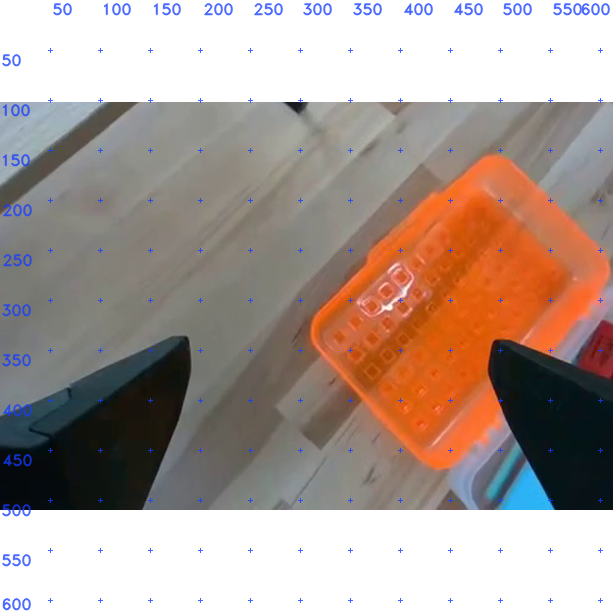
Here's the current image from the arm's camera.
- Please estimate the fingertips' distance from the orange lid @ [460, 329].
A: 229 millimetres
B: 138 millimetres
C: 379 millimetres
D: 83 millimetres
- A
